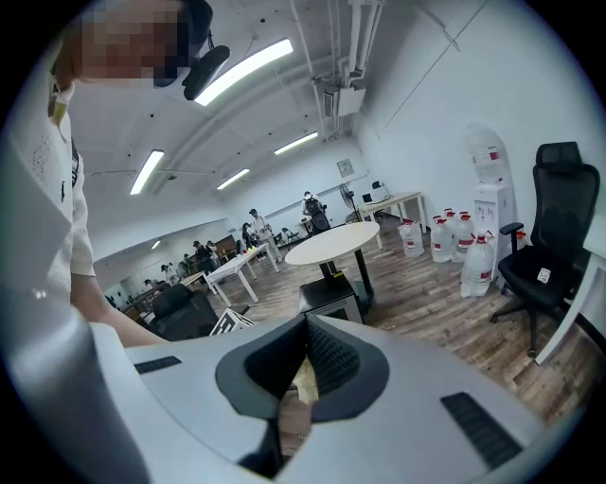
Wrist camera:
Pixel (315, 274) is at a depth of 2.80 meters.
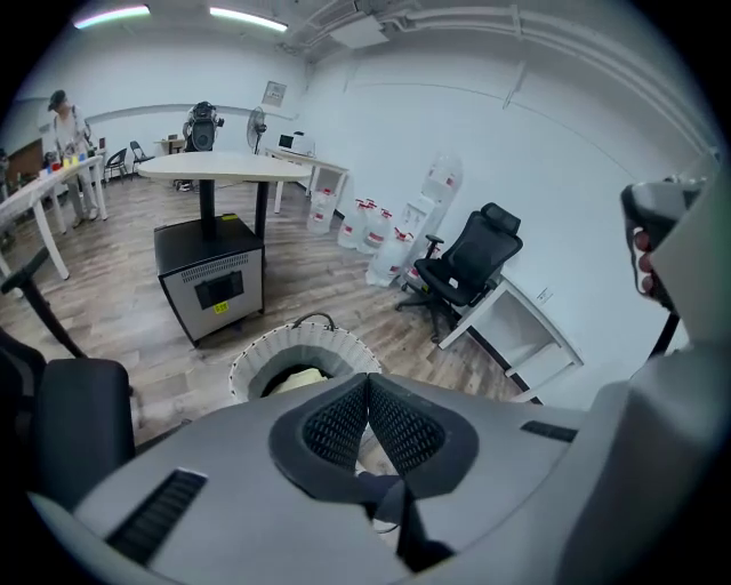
Pixel (299, 275) is at a depth of 1.47 meters.
